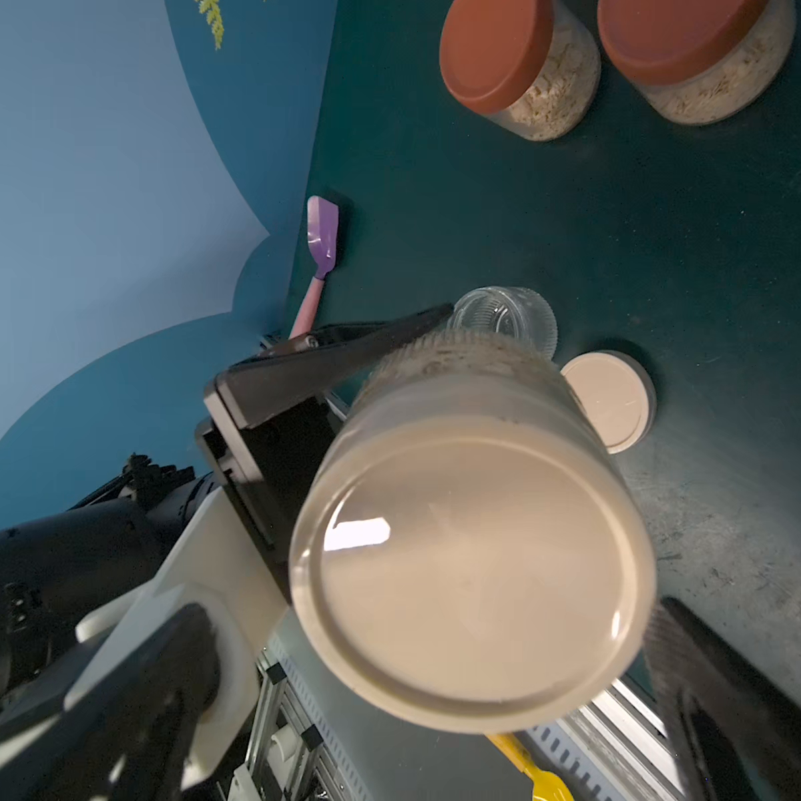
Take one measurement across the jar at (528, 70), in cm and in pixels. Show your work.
Physical size ≈ 12.1 cm
Opposite edges: (441, 70), (599, 70)
Size in pixels = 599 - 441 = 158 px
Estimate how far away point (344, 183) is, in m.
0.594
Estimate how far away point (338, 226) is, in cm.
60.9
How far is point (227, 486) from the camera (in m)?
0.171
